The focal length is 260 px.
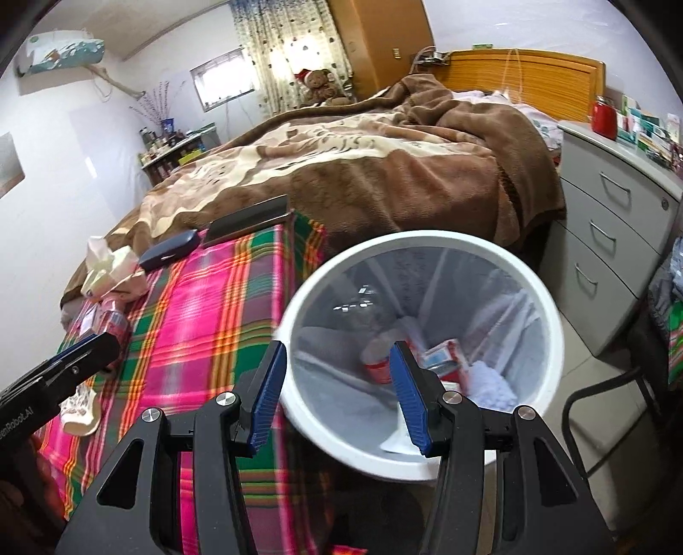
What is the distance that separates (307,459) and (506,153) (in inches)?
27.92

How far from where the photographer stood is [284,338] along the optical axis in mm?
216

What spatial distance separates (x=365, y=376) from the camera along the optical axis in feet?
0.91

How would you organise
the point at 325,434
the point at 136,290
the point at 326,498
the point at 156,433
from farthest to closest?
the point at 136,290, the point at 326,498, the point at 325,434, the point at 156,433

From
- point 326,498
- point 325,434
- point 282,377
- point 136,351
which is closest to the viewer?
point 282,377

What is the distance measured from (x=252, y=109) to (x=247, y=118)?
10.4cm

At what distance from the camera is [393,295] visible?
1.049ft

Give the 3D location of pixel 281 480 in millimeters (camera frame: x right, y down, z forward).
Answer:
(-37, 134, 140)

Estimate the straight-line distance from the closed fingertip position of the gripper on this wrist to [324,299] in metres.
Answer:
0.14

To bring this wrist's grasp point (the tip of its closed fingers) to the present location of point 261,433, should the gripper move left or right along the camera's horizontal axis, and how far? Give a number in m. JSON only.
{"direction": "left", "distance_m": 0.025}

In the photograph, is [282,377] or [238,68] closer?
[282,377]

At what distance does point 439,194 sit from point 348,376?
1.563 ft

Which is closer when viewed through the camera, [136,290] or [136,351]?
[136,351]

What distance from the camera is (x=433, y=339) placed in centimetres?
32.4

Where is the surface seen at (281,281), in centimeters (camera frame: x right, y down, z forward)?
(-6.1, -0.1, 29.3)

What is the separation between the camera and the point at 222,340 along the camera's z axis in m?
0.24

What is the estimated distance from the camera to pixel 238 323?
25.3 centimetres

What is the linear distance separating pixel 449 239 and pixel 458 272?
40mm

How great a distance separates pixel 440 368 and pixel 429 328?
0.308 feet

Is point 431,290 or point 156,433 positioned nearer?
point 156,433

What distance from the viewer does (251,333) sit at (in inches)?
9.35

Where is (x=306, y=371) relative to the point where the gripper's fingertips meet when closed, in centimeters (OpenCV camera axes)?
(-2.6, 3.7, 8.3)

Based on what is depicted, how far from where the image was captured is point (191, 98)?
185.8 cm

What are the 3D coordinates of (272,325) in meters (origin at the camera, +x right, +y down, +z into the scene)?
(-0.059, 0.040, 0.242)

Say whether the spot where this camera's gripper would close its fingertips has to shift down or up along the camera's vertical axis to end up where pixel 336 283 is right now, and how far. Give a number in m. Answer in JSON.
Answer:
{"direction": "up", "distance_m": 0.036}

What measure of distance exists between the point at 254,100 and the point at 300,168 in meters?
2.17

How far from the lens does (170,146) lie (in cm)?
191.8
